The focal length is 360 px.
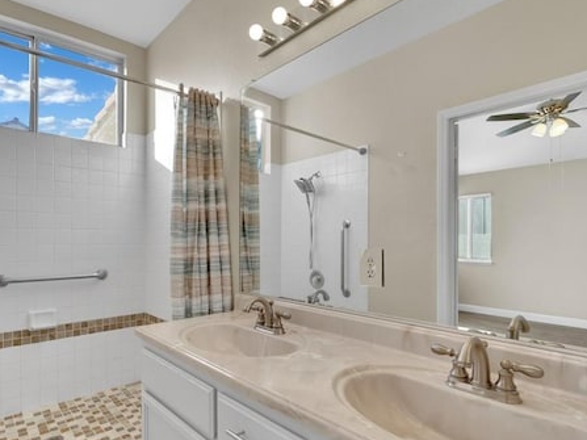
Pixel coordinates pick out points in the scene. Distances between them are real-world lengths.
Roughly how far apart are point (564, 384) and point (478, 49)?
931 millimetres

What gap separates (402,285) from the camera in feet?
4.27

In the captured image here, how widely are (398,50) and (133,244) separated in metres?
2.24

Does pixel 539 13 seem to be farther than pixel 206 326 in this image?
No

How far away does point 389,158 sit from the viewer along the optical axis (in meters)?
1.34

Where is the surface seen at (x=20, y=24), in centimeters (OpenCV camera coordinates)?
(-183, -131, 227)

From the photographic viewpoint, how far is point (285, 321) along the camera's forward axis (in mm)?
1629

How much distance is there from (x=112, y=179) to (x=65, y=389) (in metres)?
1.54

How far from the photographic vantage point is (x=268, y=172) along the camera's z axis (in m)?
1.83

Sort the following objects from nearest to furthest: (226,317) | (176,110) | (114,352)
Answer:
(226,317) < (176,110) < (114,352)

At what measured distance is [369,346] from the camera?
1.26 meters

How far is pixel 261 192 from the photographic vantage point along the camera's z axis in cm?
185

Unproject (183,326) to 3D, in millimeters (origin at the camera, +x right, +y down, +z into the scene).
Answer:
(-476, 457, 1465)

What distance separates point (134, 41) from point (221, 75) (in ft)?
3.92

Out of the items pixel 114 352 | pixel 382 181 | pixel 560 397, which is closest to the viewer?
pixel 560 397

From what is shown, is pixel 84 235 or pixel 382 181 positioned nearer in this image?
pixel 382 181

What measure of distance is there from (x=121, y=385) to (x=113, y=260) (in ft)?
3.15

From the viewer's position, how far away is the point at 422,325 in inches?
48.1

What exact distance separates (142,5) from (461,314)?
2.58 metres

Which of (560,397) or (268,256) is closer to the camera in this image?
(560,397)

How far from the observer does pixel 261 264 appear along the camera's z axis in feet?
6.13

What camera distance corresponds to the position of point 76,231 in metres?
2.38

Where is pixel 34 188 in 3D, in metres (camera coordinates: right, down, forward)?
(-1.72, -0.21, 2.20)
